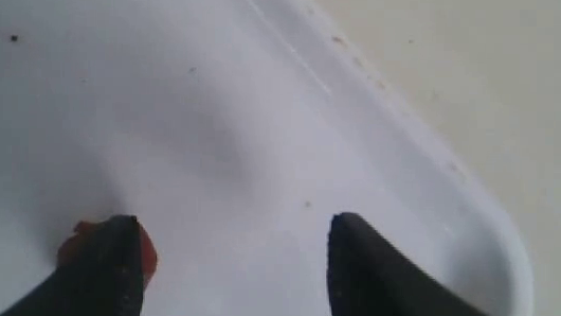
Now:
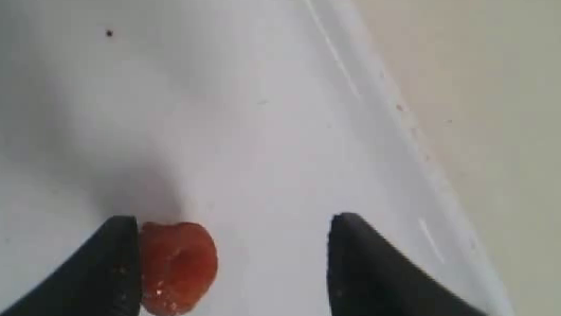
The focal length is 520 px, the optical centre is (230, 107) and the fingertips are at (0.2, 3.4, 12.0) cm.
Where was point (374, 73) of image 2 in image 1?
[303, 13]
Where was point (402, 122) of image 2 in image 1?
[345, 56]
